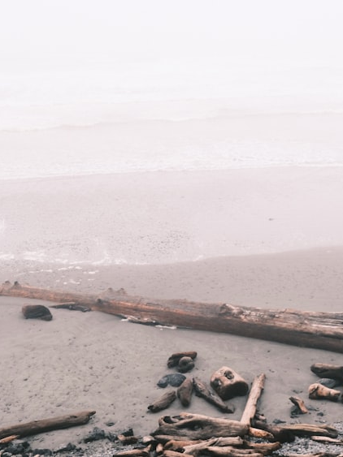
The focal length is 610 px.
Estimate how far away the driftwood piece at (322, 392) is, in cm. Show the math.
Edges: (307, 390), (341, 393)
Real span ≈ 35.0 cm
Span in the image = √((341 - 307)² + (393 - 390)²) = 34 px
Distance = focal length · real span / span in the image = 610 · 35.0 / 34 = 627.9 cm
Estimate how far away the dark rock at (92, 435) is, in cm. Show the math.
Edges: (81, 440), (107, 433)
Real span ≈ 24.8 cm
Span in the image = √((107 - 81)² + (440 - 433)²) = 27 px
Distance = focal length · real span / span in the image = 610 · 24.8 / 27 = 560.3 cm
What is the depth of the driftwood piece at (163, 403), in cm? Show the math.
Edges: (150, 412), (176, 391)
Real span ≈ 34.0 cm
Span in the image = √((176 - 150)² + (412 - 391)²) = 33 px
Distance = focal length · real span / span in the image = 610 · 34.0 / 33 = 628.5 cm
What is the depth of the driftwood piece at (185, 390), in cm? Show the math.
Edges: (188, 377), (182, 406)
Real span ≈ 31.0 cm
Span in the image = √((188 - 182)² + (406 - 377)²) = 30 px
Distance = focal length · real span / span in the image = 610 · 31.0 / 30 = 630.3 cm
